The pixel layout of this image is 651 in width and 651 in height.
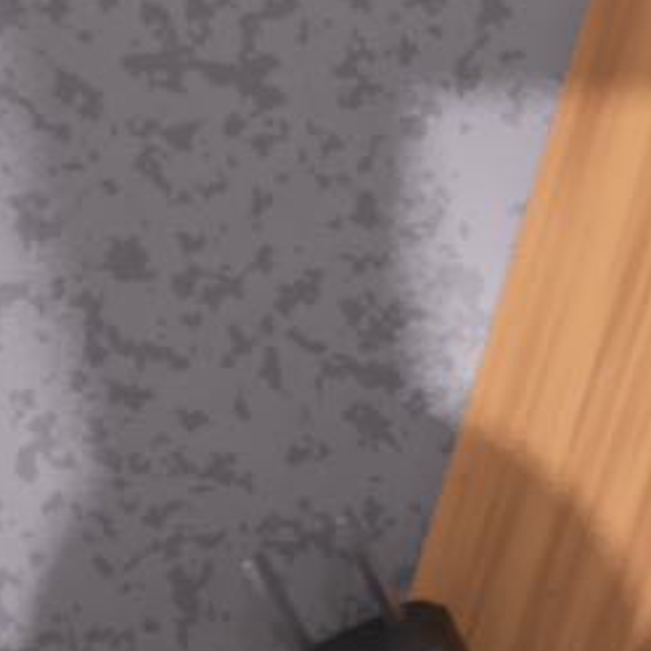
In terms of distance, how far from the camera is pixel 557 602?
0.14 metres

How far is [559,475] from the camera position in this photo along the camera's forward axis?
143 mm

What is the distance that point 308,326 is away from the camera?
0.15m

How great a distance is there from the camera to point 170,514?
15.0 centimetres

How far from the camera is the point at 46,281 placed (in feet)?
0.49

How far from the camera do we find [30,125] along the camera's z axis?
5.84 inches

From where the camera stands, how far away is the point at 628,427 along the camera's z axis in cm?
14.1

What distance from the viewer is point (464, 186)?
0.14 m
